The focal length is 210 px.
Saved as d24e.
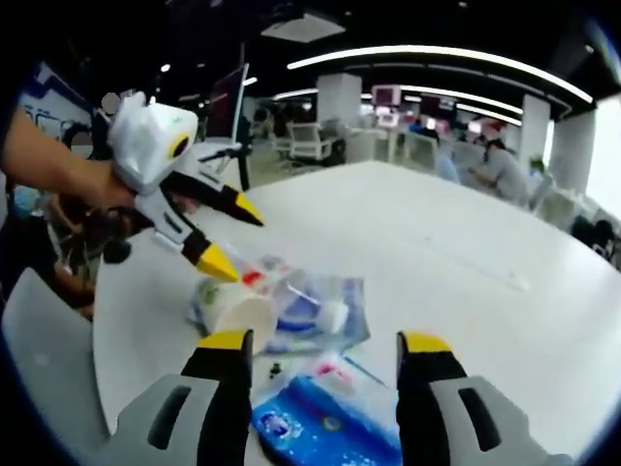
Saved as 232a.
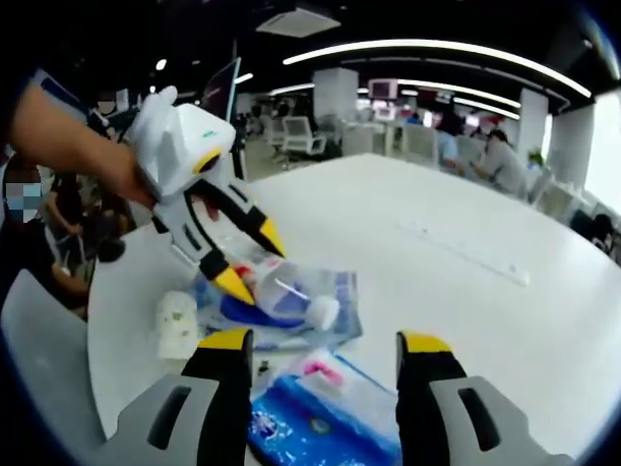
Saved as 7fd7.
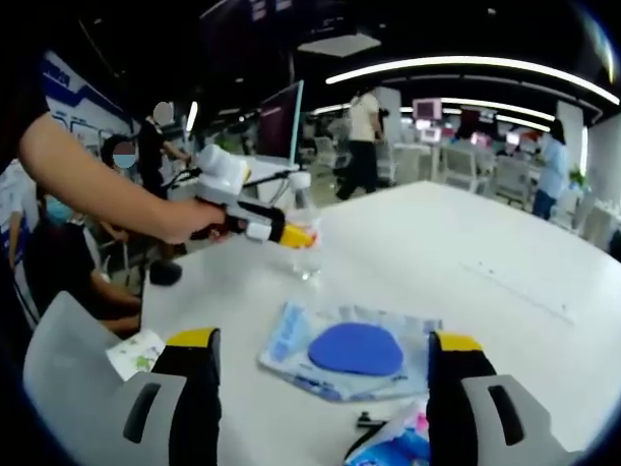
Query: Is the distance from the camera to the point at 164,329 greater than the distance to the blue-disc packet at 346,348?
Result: yep
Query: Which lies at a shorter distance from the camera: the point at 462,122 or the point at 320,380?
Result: The point at 320,380 is closer.
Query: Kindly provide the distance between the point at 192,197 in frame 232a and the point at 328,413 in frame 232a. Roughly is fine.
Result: It comes to 0.23m.
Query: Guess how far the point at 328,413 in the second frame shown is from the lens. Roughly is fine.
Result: About 0.10m from the camera.
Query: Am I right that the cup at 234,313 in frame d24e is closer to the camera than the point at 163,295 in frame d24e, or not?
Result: yep
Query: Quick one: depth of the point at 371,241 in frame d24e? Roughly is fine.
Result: It's 0.38m away.
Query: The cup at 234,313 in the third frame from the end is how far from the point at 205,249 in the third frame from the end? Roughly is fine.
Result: About 0.06m.
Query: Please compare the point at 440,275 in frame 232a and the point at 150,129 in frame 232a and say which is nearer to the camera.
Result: That would be the point at 150,129 in frame 232a.
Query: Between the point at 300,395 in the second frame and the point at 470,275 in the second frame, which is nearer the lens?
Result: Closer: the point at 300,395 in the second frame
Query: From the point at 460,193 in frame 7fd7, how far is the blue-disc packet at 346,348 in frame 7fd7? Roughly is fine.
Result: Just about 0.85m.
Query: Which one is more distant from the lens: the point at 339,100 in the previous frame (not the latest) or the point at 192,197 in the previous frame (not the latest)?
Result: The point at 339,100 in the previous frame (not the latest) is deeper.
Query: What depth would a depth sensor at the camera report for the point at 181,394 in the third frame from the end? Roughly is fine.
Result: Looks like 0.05m.
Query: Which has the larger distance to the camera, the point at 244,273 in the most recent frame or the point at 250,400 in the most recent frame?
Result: The point at 244,273 in the most recent frame is further.
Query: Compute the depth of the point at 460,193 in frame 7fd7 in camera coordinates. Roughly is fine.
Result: 0.75m from the camera.
